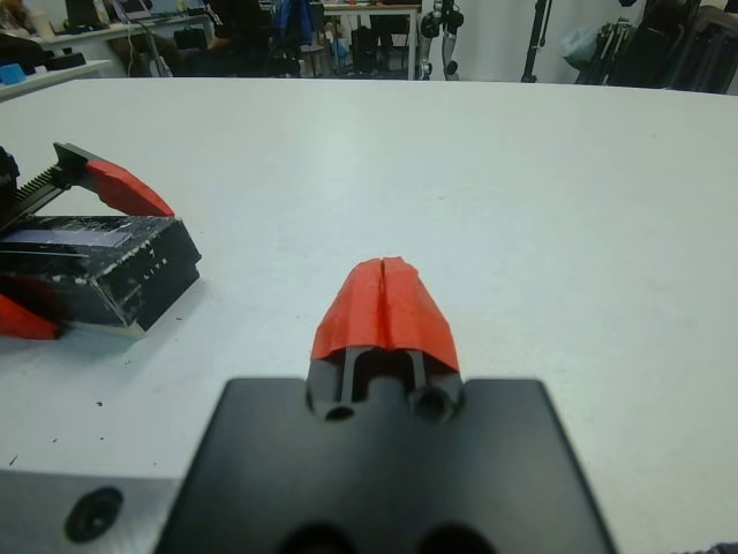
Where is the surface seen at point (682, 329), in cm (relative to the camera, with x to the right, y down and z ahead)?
(13.6, 1.4, 15.4)

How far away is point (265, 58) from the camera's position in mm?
2007

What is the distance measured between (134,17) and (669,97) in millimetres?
2882

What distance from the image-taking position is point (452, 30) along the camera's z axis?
2064 mm

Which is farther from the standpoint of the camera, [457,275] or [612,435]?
[457,275]

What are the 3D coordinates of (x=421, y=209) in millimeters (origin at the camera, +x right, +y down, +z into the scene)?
(30, -65, 250)

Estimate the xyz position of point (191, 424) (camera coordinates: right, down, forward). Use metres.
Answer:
(-0.068, 0.045, 0.124)

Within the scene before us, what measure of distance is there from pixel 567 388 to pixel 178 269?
0.613 feet

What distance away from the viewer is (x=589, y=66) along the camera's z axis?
2.128 metres

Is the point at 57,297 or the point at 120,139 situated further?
the point at 120,139

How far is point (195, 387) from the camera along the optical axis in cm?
13.6

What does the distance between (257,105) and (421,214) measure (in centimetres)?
40.1

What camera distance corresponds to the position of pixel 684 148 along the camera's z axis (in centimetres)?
34.3

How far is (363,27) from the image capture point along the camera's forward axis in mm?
2791

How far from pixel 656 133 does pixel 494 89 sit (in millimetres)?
277

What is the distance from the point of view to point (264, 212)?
25.0cm

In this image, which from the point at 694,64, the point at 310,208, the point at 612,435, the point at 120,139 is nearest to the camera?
the point at 612,435

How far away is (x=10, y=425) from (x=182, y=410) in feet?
0.213

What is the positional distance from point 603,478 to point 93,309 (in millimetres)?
204

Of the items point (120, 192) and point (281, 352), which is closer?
point (281, 352)

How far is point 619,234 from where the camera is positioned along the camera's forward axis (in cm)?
21.8

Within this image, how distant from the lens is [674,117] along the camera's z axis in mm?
428

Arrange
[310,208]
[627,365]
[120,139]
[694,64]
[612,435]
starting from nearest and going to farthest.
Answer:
[612,435] < [627,365] < [310,208] < [120,139] < [694,64]
